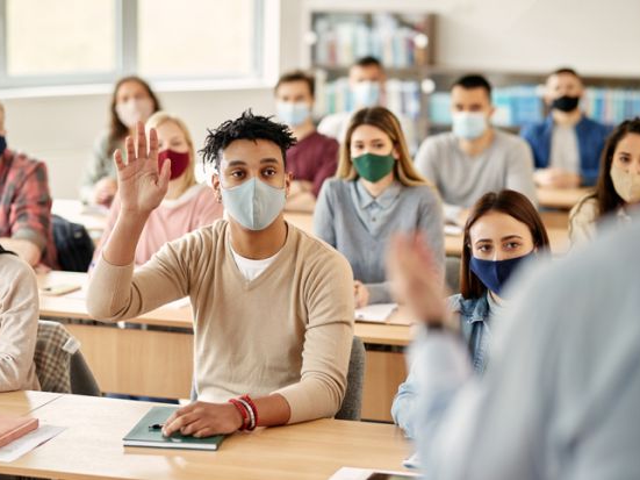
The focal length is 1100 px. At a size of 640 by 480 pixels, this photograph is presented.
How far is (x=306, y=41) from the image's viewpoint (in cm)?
904

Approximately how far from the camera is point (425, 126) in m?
8.79

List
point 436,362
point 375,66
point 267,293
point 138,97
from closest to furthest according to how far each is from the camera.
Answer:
1. point 436,362
2. point 267,293
3. point 138,97
4. point 375,66

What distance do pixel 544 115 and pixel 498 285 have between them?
608cm

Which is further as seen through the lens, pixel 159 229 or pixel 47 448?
pixel 159 229

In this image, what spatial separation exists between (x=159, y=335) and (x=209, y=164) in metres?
0.92

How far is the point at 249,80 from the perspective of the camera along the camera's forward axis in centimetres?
925

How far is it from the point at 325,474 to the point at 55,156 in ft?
18.9

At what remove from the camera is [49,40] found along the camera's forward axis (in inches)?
307

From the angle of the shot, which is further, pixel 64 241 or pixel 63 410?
pixel 64 241

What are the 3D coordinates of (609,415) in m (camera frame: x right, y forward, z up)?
(0.27, 1.02, -0.16)

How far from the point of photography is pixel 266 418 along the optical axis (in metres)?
2.51

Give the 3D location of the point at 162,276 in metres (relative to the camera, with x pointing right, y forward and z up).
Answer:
(-0.42, 2.89, -0.09)

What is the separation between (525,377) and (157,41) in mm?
7941

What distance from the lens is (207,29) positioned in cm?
902

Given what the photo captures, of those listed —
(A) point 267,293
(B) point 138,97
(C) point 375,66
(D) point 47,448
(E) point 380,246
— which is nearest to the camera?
(D) point 47,448

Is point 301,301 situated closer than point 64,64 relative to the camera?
Yes

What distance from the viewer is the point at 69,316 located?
3.74 m

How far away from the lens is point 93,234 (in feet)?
17.2

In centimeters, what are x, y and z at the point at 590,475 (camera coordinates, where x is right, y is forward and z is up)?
(25, 102, -22)

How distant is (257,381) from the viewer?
283 centimetres

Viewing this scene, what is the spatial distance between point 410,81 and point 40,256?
4942 mm

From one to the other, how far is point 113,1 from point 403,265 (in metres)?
7.39
